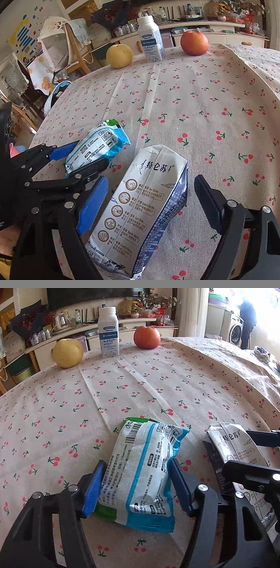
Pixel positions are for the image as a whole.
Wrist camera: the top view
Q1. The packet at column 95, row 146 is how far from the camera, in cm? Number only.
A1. 15.7

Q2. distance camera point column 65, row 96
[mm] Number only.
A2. 408

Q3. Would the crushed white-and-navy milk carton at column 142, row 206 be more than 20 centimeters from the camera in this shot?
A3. no

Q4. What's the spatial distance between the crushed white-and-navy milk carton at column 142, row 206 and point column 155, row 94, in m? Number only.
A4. 0.186

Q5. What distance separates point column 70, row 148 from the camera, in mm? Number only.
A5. 182

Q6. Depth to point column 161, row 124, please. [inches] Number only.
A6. 6.9

